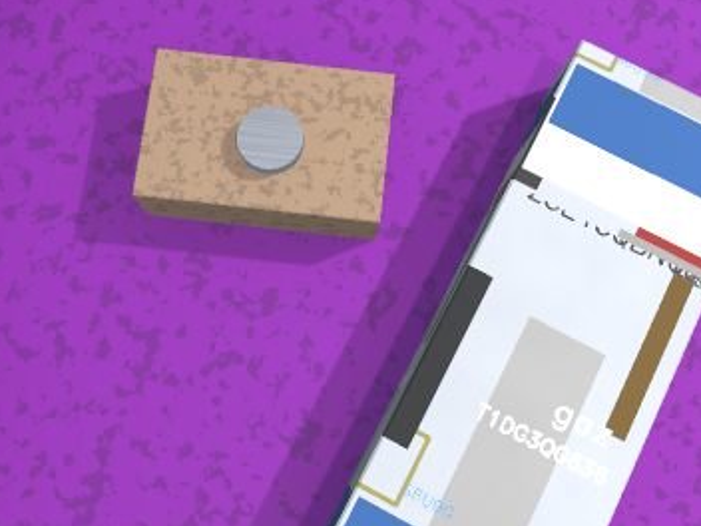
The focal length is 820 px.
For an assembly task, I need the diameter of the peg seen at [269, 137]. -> Roughly 0.9 inches.
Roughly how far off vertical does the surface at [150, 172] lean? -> Roughly 90 degrees.
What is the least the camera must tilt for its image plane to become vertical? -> Roughly 79 degrees.
